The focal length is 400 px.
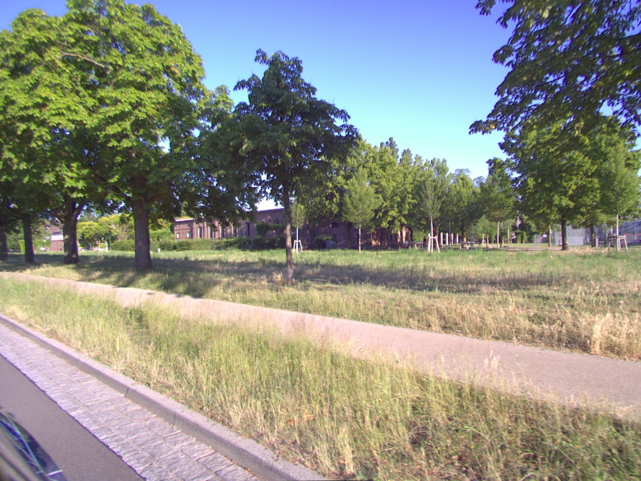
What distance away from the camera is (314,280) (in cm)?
1023

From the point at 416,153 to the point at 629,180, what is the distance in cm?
1981

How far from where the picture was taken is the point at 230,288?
996cm

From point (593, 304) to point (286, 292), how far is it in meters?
5.74

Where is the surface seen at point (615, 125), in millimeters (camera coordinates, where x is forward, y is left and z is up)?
(8746, -6694, 2532)

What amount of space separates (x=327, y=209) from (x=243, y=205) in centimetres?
2603

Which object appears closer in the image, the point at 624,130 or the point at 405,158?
the point at 624,130

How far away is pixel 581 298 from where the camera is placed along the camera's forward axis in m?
6.12

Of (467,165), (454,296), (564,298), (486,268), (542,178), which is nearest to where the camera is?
(564,298)

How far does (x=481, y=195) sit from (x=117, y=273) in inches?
1365

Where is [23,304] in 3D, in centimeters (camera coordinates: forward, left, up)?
(946, 678, -141)

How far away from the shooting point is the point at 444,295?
7.22m

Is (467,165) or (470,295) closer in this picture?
(470,295)

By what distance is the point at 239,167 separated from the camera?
11339mm

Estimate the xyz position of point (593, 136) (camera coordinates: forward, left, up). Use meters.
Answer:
(25.63, -18.09, 6.71)

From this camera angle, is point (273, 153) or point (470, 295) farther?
point (273, 153)

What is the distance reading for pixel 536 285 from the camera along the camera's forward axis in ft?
25.7

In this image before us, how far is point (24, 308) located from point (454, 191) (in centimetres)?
3998

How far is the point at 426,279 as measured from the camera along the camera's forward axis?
10.2 m

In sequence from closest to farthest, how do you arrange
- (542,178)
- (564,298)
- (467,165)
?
(564,298), (542,178), (467,165)

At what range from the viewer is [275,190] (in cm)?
1226

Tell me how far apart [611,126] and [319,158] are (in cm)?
675

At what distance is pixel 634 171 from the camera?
67.8ft
